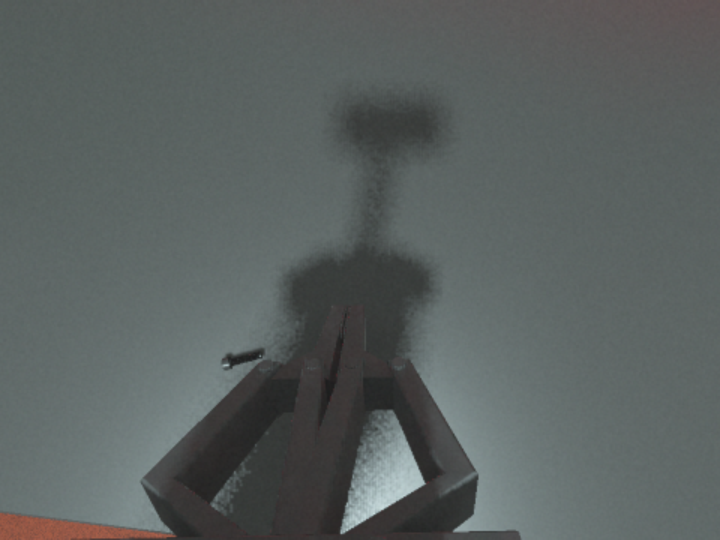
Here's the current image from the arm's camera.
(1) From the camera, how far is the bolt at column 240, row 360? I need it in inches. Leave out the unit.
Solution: 9.3
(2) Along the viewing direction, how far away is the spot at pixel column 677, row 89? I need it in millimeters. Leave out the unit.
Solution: 288
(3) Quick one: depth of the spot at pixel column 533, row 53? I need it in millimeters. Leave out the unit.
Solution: 293
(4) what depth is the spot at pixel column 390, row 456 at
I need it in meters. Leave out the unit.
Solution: 0.230
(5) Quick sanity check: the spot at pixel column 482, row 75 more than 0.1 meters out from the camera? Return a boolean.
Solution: true
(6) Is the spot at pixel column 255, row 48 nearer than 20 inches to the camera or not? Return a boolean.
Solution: true
